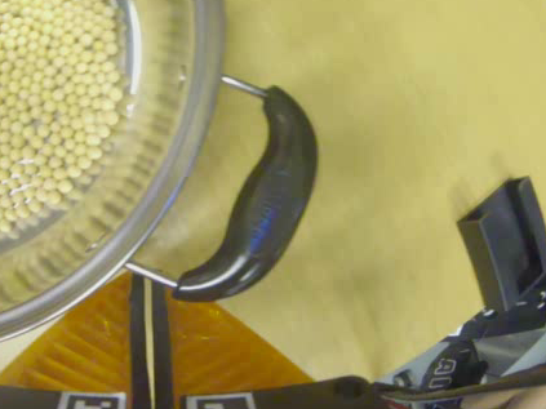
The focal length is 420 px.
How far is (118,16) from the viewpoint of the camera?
0.577ft

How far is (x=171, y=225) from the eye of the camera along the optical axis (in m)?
0.19

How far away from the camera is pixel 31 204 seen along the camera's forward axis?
169 millimetres

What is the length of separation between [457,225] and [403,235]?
1.67 inches

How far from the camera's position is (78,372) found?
0.09 meters

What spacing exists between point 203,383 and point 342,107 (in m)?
0.17

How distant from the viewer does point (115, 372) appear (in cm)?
8.9

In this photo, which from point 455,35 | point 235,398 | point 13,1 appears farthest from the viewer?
point 455,35

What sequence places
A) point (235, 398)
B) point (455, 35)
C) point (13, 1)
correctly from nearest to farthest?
point (235, 398) → point (13, 1) → point (455, 35)

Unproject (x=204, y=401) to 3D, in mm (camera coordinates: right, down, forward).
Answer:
(-10, 47, 77)

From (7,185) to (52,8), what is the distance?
109 millimetres

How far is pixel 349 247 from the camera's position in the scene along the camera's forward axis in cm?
21.8

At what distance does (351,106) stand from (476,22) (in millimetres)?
147

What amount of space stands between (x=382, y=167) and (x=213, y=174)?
0.09m

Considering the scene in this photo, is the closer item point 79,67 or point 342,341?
point 79,67

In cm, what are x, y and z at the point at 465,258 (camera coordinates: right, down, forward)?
(12.4, 4.4, 24.3)

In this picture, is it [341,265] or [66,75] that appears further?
[341,265]

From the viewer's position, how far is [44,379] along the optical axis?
3.10 inches

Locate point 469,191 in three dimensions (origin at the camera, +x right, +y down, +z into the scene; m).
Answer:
(0.126, -0.002, 0.244)

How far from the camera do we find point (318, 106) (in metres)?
0.21

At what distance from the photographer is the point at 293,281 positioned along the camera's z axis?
20.8cm

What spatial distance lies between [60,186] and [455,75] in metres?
0.25

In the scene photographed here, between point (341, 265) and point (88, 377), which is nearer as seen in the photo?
point (88, 377)
